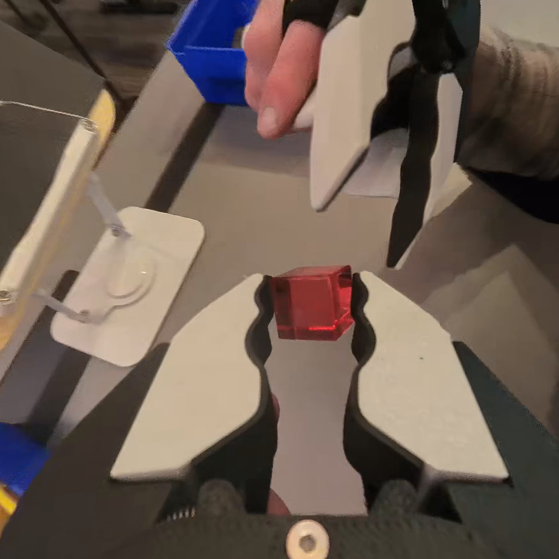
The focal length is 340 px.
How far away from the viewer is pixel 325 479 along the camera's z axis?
33.8cm

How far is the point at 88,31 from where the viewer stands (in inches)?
94.90

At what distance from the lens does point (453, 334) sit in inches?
14.28

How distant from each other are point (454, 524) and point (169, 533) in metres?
0.04

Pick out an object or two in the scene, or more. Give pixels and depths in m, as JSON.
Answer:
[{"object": "white stand", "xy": [131, 286], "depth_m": 0.498}, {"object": "desk", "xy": [255, 206], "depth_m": 0.514}, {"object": "blue bin", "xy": [215, 33], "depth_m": 0.629}, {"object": "cube", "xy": [312, 302], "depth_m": 0.121}]

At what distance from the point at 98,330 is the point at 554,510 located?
20.85 inches

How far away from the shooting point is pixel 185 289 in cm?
48.6

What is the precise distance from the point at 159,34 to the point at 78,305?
2.25 m

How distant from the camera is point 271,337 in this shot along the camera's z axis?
1.377ft

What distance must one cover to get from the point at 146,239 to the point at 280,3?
1.393 ft

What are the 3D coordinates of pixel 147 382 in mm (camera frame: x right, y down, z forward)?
(-30, 24, 81)

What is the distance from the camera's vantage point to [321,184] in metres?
0.12

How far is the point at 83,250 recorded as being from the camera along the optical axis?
568 millimetres

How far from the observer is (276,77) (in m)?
0.15

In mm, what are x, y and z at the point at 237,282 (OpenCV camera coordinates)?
(-54, 6, 468)
